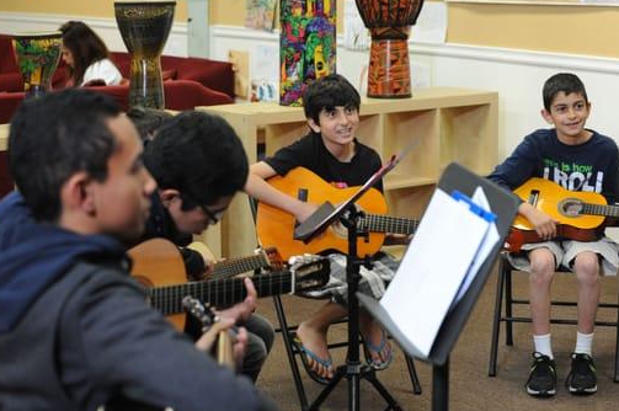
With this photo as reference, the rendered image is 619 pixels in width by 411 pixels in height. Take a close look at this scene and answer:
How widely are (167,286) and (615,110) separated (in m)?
3.16

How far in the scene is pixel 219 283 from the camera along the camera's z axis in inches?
100

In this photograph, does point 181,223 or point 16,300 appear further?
point 181,223

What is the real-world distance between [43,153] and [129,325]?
11.5 inches

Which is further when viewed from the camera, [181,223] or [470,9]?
[470,9]

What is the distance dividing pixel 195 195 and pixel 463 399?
5.32ft

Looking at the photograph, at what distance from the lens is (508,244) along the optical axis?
373 centimetres

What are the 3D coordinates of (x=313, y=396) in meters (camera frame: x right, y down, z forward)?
(0.01, 0.61, 3.59)

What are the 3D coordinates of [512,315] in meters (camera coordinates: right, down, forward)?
(0.78, 0.43, 4.38)

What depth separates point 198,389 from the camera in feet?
4.98

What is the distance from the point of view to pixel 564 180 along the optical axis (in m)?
3.80

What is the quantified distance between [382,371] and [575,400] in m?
0.64

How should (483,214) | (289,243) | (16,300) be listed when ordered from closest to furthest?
(16,300) → (483,214) → (289,243)

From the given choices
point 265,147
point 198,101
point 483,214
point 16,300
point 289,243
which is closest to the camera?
point 16,300

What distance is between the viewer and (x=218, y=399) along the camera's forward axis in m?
1.52

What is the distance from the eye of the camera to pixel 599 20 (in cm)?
510

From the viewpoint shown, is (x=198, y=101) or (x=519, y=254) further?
(x=198, y=101)

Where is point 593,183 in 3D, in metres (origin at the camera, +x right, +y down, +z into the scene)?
(0.95, -0.07, 3.78)

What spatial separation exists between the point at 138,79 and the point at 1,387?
10.4 feet

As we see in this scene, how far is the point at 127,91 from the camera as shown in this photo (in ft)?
18.1

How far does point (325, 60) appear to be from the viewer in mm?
4872

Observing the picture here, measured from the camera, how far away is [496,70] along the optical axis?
5566 mm

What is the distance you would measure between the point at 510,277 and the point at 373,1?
5.28 ft
